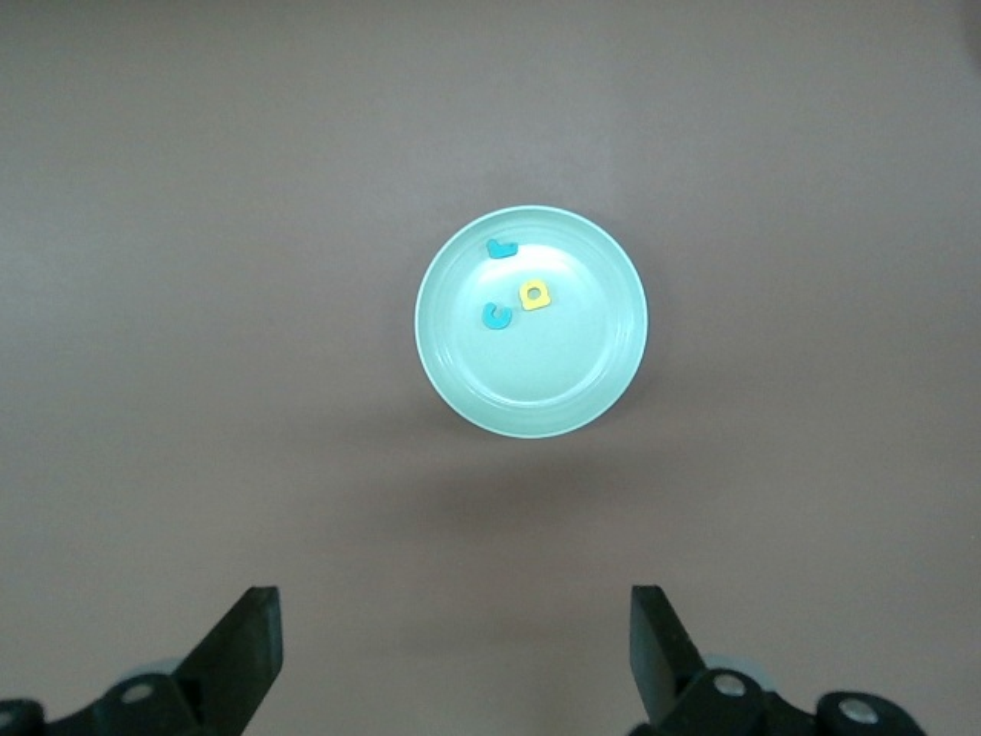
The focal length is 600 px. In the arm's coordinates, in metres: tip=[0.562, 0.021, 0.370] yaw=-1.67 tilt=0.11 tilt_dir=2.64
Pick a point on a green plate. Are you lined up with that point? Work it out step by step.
Green plate: at (531, 384)
Spot straight below the gripper: (501, 365)
Gap right in the image ≈ 0.026 m
Gap up in the image ≈ -0.018 m
Image right, in the arm's axes = (cos(yaw), sin(yaw)) = (cos(-1.67), sin(-1.67)) = (-0.099, -0.995)
Image up, in the arm's axes = (-sin(yaw), cos(yaw)) = (0.995, -0.099)
Move = gap right × image right + gap up × image up = 0.026 × (-0.099, -0.995) + (-0.018) × (0.995, -0.099) = (-0.020, -0.024) m
Target = tip + move = (0.562, 0.021) + (-0.020, -0.024) = (0.542, -0.003) m
Length of the move = √((-0.020)² + (-0.024)²) = 0.031 m
Lined up (within 0.02 m)? 0.031 ≥ 0.02, so no
